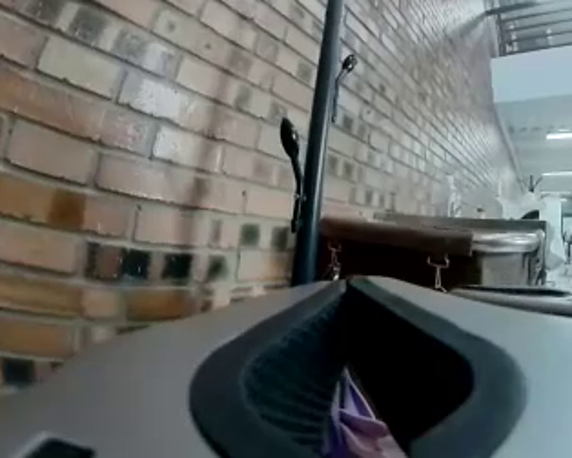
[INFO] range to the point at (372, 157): 78.3 cm.
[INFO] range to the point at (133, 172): 39.5 cm.
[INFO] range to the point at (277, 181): 56.5 cm.
